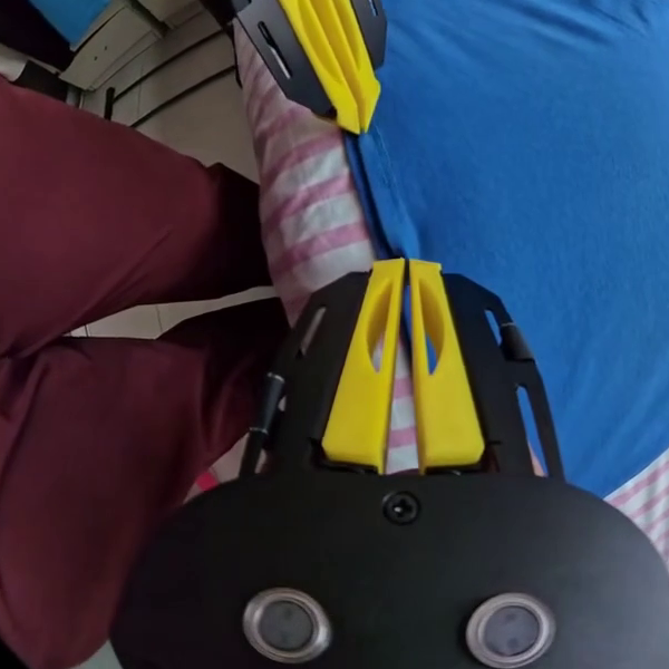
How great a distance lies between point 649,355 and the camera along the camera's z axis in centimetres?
17.8

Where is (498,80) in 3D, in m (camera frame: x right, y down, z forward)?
(0.129, -0.206, 0.173)

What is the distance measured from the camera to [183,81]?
2.912 ft

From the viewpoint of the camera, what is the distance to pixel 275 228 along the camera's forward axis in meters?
0.26

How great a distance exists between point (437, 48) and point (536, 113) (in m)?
0.11

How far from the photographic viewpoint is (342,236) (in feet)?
0.74

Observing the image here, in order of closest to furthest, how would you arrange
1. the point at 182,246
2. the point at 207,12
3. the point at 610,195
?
1. the point at 610,195
2. the point at 182,246
3. the point at 207,12

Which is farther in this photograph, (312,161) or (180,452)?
(180,452)

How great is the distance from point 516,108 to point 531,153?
4.2cm

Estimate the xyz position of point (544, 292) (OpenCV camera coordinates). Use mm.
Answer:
(155, -26, 195)

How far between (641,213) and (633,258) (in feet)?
0.14

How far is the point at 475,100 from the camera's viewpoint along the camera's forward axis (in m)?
0.18

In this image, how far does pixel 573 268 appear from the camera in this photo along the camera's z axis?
0.610 ft

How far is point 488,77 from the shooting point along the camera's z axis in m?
0.17

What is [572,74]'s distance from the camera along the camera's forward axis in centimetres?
15.1

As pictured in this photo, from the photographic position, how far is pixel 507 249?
197 millimetres

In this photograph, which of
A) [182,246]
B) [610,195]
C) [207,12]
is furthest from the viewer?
[207,12]

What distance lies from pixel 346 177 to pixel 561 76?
0.22 meters

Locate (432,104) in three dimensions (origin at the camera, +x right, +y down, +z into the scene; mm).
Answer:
(71, -180, 192)

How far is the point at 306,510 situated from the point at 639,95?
383mm

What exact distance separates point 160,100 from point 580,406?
1.50 meters

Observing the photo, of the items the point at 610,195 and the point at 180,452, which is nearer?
the point at 610,195
